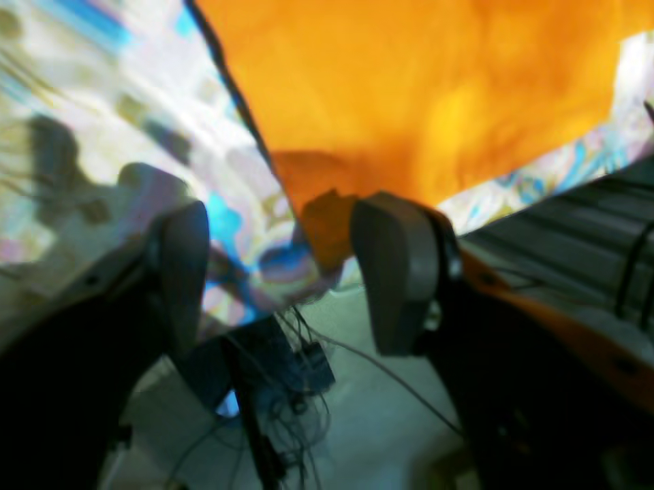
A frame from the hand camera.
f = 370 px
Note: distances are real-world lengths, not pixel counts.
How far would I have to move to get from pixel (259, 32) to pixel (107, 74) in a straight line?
About 1.7in.

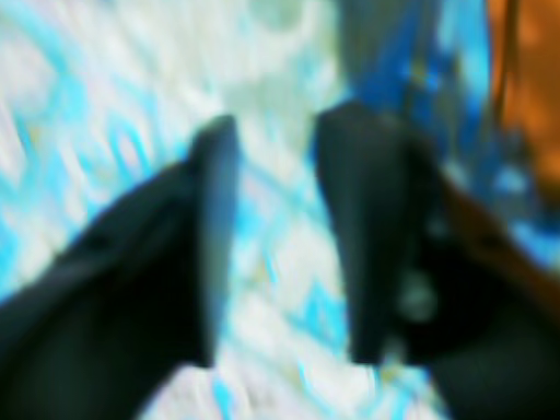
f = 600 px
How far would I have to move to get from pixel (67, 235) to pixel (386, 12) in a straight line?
About 6.8in.

